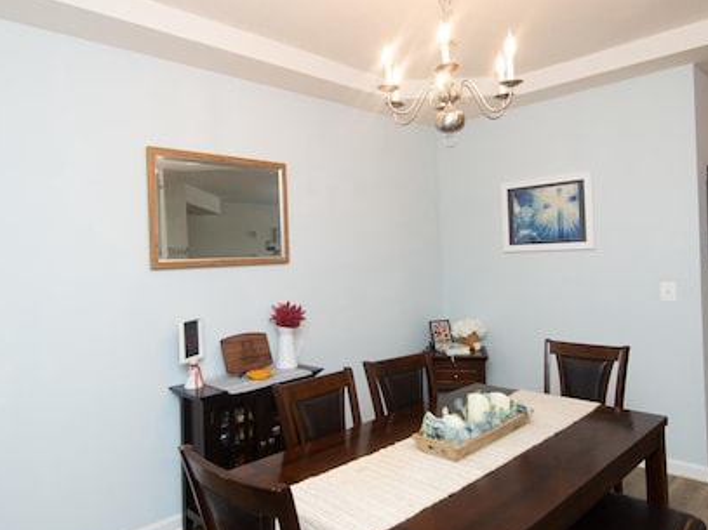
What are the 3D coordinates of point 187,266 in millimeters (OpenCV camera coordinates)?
(-882, 7, 2781)

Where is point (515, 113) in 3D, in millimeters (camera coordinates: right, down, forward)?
(1183, -1110, 3832)

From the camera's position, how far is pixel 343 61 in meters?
3.17

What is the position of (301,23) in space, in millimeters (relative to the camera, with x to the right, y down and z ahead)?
(-267, -1237, 2664)

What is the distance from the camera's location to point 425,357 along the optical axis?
260cm

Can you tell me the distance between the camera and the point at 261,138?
311 centimetres

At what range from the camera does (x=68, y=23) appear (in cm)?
230

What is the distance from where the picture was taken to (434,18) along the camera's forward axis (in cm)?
266

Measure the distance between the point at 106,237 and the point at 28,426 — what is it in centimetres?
89

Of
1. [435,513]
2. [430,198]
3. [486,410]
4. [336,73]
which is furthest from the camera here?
[430,198]

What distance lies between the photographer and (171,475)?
2742 mm

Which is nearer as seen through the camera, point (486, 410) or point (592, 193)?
point (486, 410)

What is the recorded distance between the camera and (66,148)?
2395mm

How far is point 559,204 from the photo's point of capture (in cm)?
364

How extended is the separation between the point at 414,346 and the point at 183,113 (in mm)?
2360

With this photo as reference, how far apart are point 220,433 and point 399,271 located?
6.11 ft

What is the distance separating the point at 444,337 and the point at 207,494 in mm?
2989

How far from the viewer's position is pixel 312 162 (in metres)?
3.39

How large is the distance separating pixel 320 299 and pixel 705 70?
9.04 feet

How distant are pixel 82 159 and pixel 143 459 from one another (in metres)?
1.49

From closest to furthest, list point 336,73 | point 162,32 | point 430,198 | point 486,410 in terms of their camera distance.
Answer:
point 486,410 → point 162,32 → point 336,73 → point 430,198

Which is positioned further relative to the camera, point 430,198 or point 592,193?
point 430,198
